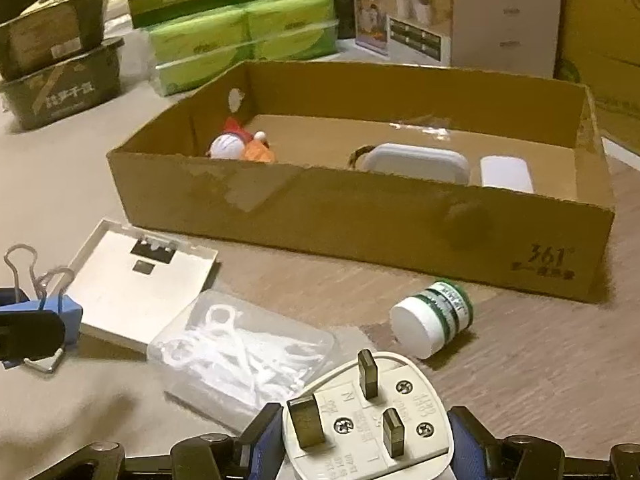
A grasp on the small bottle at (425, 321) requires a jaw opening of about 2.8 centimetres.
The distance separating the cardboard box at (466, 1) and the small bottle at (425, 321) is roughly 30.5 centimetres.
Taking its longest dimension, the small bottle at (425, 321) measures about 4.2 centimetres.
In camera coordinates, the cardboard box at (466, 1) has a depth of 37.2 centimetres.
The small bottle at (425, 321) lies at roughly 23.5 centimetres from the camera.
